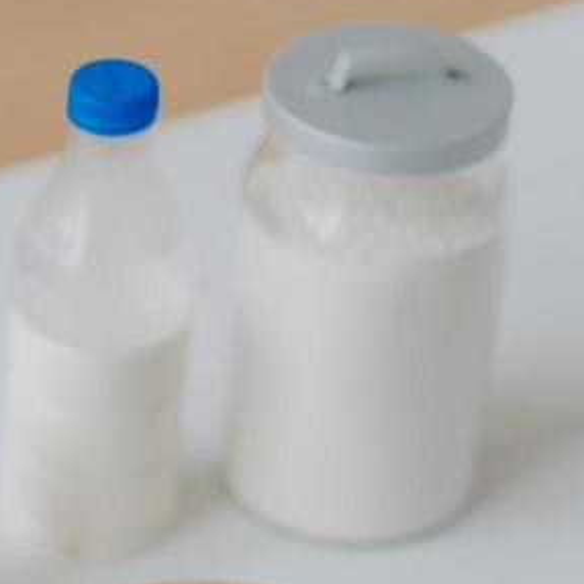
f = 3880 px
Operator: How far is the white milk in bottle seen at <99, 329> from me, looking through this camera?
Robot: Roughly 1.56 m.
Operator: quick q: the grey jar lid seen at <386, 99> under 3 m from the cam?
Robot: Yes.
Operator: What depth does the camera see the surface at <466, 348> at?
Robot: Roughly 1.55 m.
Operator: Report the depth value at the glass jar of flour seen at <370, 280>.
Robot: Roughly 1.52 m.
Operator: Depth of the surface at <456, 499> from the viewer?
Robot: Roughly 1.60 m.
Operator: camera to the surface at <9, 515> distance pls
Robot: Roughly 1.61 m.
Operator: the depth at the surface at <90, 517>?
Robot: Roughly 1.58 m.
